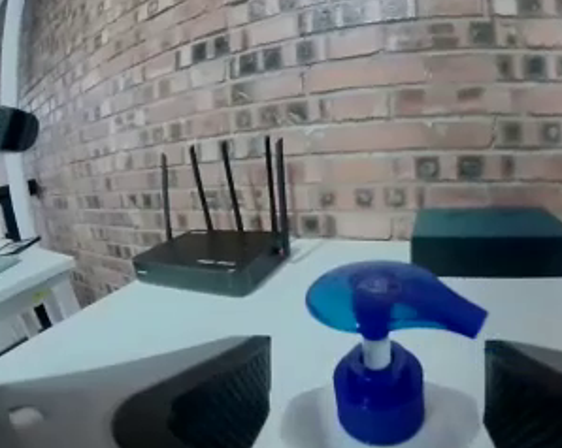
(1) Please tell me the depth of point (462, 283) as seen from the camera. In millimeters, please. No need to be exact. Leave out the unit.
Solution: 336
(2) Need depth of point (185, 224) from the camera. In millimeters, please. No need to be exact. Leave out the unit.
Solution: 821
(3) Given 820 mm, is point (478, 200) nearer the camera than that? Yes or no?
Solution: yes
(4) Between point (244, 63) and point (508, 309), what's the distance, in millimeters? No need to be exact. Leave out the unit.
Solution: 668
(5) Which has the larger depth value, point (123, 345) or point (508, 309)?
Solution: point (123, 345)
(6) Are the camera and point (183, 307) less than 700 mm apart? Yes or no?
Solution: yes
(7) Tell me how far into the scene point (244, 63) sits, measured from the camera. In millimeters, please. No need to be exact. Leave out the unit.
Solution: 592
